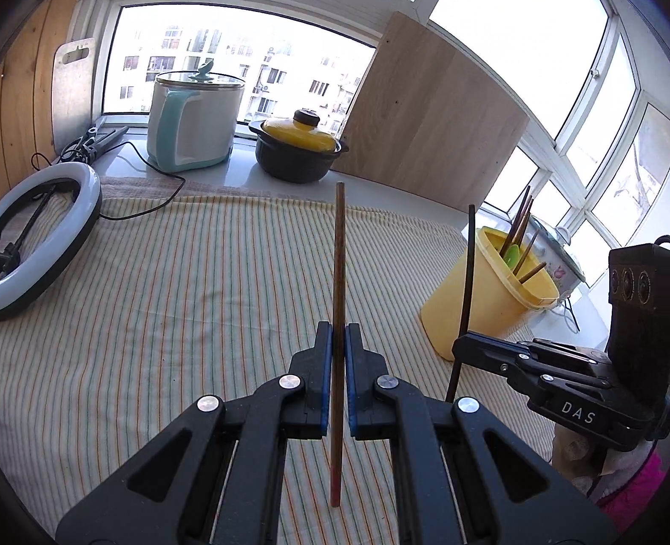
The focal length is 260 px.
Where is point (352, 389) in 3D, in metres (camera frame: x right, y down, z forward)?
(0.006, 0.038, 0.079)

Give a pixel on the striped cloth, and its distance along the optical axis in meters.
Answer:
(185, 285), 0.230 meters

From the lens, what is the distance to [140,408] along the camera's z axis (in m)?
0.138

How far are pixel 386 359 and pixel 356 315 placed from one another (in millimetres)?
61

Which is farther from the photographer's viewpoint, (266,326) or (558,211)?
(558,211)

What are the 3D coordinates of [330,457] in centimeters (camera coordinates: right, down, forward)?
(-0.4, 15.1, 17.5)

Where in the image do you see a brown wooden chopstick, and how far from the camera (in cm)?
(340,259), 13.6 cm

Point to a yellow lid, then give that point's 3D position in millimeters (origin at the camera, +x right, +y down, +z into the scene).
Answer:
(296, 134), at (-66, -232, 396)

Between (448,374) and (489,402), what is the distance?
7.9 centimetres

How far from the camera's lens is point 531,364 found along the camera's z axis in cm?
11.0

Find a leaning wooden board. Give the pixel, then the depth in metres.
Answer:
(428, 123), 0.525 metres

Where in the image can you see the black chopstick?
(469, 267)

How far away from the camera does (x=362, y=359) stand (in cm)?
9.2

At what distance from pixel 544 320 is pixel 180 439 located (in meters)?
0.751

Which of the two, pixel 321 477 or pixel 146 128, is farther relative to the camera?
pixel 146 128

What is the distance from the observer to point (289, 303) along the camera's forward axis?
27.1 centimetres

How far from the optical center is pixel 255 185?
1.324 ft

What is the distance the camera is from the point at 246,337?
22.4 centimetres

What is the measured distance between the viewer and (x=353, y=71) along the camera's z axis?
48.5 cm

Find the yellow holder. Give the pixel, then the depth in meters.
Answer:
[483,302], 0.234 meters

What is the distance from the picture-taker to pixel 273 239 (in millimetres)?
326

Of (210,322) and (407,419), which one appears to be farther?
(210,322)

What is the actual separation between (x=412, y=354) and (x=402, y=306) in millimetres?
70
